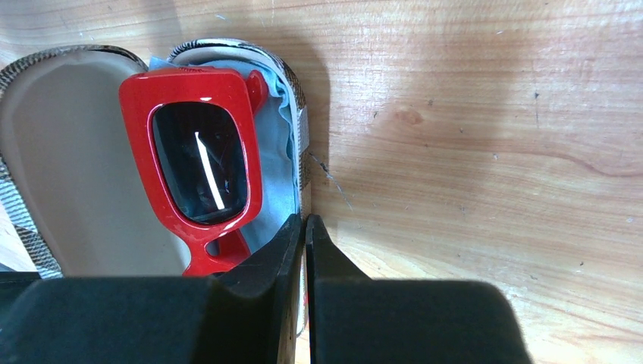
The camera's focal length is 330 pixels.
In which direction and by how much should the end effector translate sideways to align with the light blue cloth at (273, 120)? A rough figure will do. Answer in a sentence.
To line the gripper up with the light blue cloth at (273, 120), it needs to move 0.01 m to the left.

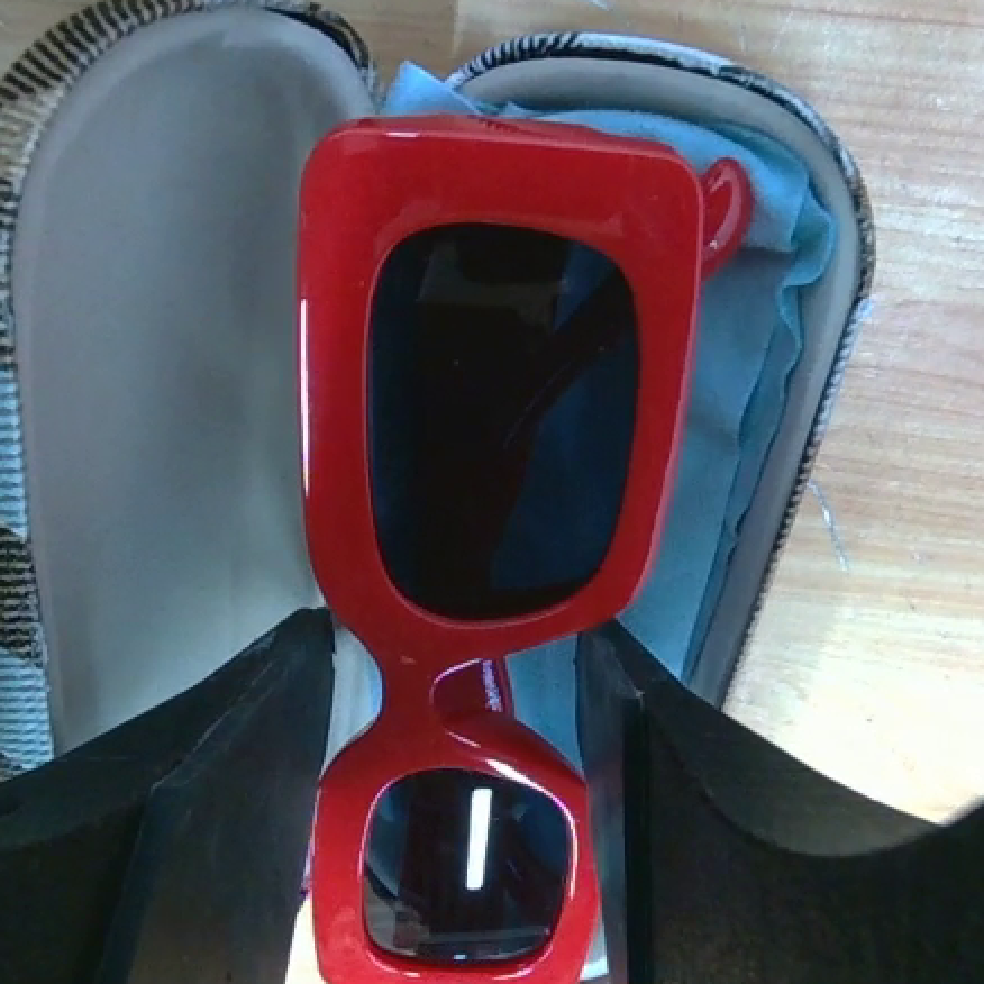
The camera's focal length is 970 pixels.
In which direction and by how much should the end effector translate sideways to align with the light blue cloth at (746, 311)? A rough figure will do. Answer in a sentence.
To line the gripper up with the light blue cloth at (746, 311), it needs to move 0.04 m to the right.

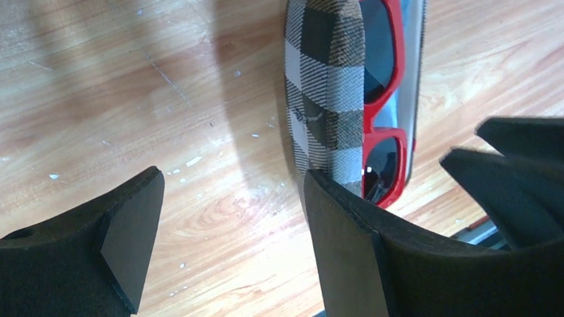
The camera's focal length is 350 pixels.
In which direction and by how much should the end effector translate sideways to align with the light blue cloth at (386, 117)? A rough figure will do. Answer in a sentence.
To line the gripper up with the light blue cloth at (386, 117), it needs to move 0.08 m to the right.

